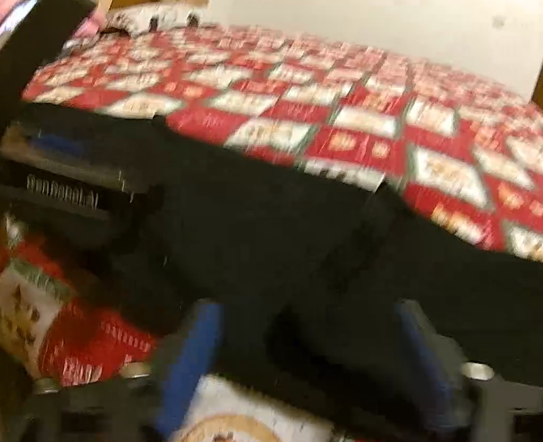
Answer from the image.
> the depth at pixel (154, 28) in cm? A rough figure will do.
108 cm, roughly.
> Distance from pixel (241, 17) to pixel (302, 157) in cm? A rough figure will do.
My estimate is 241 cm.
> I want to know how far the pants @ (354, 258) is from the camera. (in cm) A rough figure will do.
19 cm or so.
